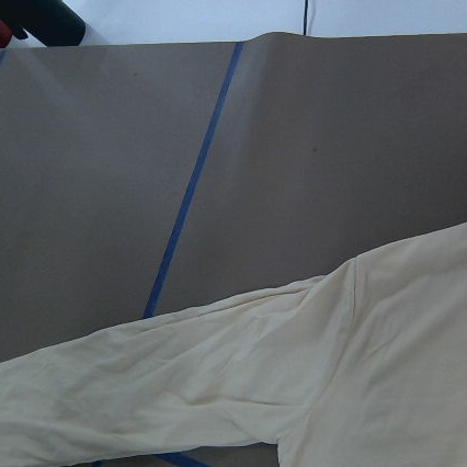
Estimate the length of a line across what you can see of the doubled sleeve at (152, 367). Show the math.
Real size ≈ 12.1 cm
Edge pixels: (140, 321), (176, 450)
Apparent size = √((176 − 140)² + (450 − 321)²) = 134 px
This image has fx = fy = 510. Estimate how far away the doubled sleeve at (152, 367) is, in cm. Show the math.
Depth = focal length × real size / apparent size = 510 × 12.1 / 134 = 46.1 cm
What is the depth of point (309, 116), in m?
0.463
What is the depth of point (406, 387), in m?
0.360
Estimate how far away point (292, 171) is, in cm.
45.4
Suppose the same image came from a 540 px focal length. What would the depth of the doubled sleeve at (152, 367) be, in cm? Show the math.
Depth = focal length × real size / apparent size = 540 × 12.1 / 134 = 48.8 cm
